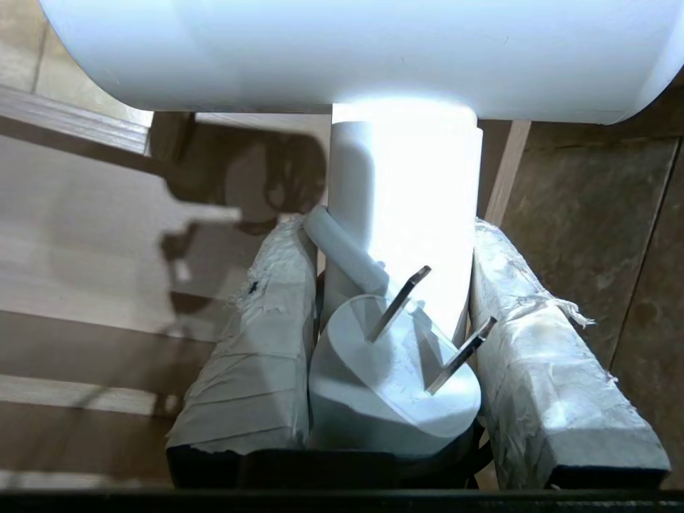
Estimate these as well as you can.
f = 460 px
Depth of pixel (663, 235) from the viewer?
1: 36.1 cm 2: 206.0 cm 3: 64.5 cm 4: 115.3 cm
1
Depth of pixel (242, 135) from the viewer?
1: 87.5 cm 2: 43.8 cm
2
Depth of pixel (616, 250) from the viewer?
1: 74.0 cm 2: 40.0 cm
2
Depth of pixel (196, 358) from the viewer?
1: 90.2 cm 2: 42.6 cm 3: 62.0 cm
2
Depth of pixel (673, 324) from the viewer?
1: 52.3 cm 2: 33.9 cm
2
Depth of pixel (14, 422) from the viewer?
1: 19.2 cm 2: 46.1 cm 3: 12.4 cm 4: 29.7 cm
4
the depth at pixel (672, 182)?
1: 19.9 cm 2: 66.1 cm 3: 36.3 cm 4: 120.5 cm
3
